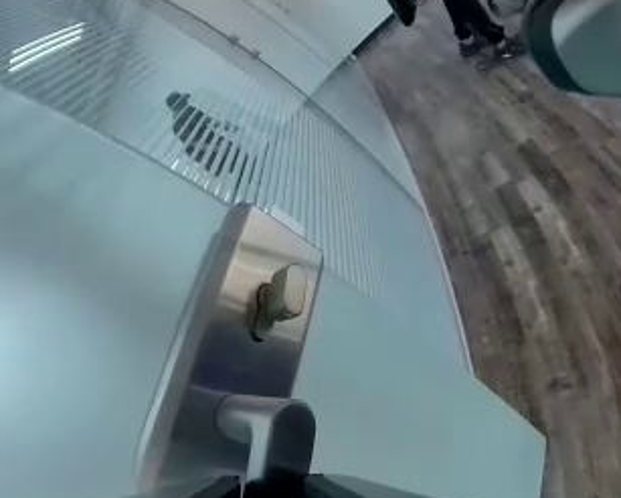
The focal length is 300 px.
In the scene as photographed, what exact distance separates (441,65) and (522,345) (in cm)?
214.8

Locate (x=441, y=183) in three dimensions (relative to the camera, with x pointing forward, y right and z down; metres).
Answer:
(1.606, 0.683, -0.358)

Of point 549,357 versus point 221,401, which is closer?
point 221,401

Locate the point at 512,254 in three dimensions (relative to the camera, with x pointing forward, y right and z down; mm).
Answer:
(1110, 776, -12)

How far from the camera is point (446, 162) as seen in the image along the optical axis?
1.66 meters

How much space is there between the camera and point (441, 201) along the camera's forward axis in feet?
5.04

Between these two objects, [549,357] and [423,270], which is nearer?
[549,357]

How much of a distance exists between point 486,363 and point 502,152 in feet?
3.31

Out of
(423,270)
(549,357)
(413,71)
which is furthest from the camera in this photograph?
(413,71)

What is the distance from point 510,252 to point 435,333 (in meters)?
0.51

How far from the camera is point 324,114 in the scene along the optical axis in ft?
4.25

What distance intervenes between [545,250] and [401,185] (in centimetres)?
70.1

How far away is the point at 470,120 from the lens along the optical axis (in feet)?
5.52

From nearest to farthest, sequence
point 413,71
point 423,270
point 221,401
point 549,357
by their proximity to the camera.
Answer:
point 221,401, point 549,357, point 423,270, point 413,71

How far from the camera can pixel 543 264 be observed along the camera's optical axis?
3.273 feet

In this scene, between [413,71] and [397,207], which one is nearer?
[397,207]

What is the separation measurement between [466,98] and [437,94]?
294 mm

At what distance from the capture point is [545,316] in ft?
2.93

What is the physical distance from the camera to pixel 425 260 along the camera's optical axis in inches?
46.78

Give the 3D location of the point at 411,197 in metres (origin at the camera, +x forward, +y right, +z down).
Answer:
(1.538, 0.497, -0.263)

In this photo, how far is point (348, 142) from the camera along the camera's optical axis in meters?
1.29

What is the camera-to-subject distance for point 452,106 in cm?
187.6

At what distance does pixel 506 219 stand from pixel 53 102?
1.46 metres
